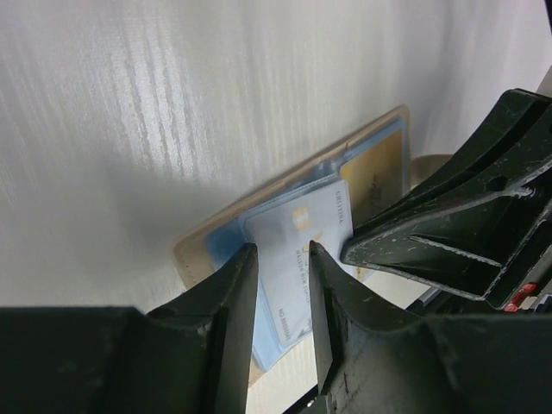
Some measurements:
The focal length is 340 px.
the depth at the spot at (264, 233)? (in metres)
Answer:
Looks like 0.156 m.
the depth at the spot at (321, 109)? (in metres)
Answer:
Looks like 0.160 m.
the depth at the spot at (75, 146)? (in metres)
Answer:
Looks like 0.101 m.
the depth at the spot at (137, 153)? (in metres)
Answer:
Looks like 0.113 m.
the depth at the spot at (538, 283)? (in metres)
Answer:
Looks like 0.169 m.
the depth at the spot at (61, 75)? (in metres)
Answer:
Looks like 0.093 m.
